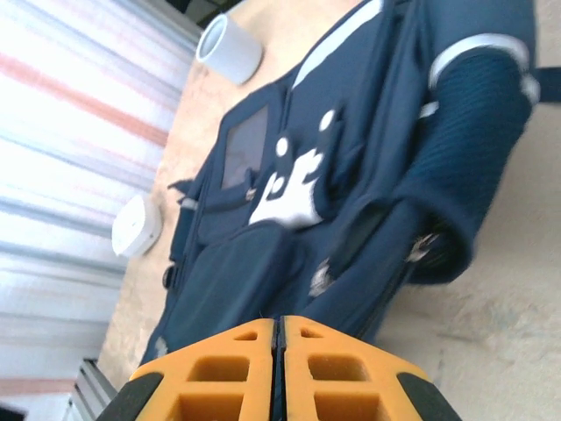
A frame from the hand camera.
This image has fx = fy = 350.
[request] what is distance of the spot at pixel <39, 267> to the camera
[reply] Close to 24.4 inches.
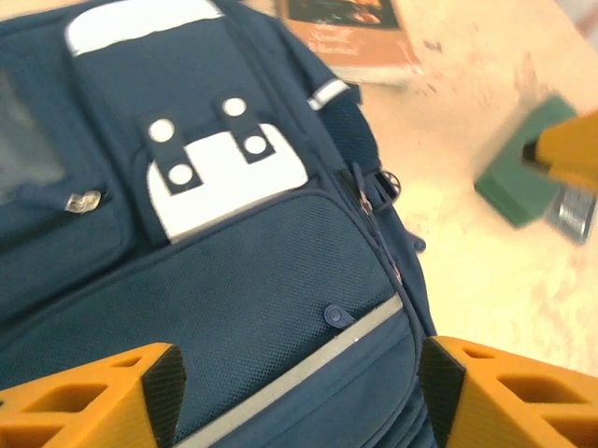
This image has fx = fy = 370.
[request] what is distance of the spot at pixel <52, 191> to the camera
[reply] Close to 8.7 inches.
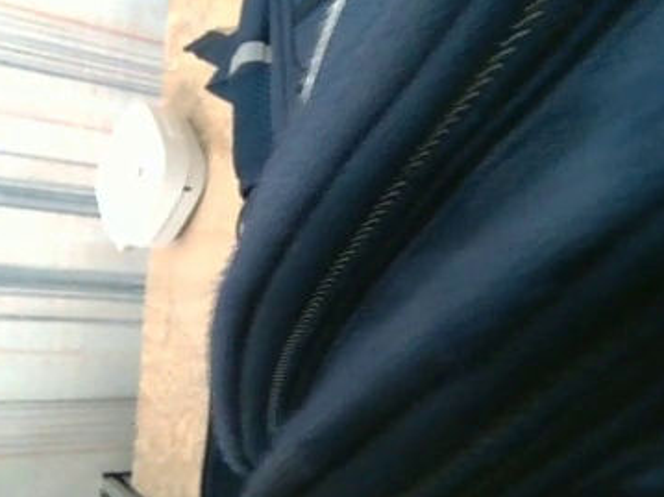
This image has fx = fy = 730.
[request] what is distance of the spot at pixel <89, 387> to the camera
[reply] Close to 25.6 inches.
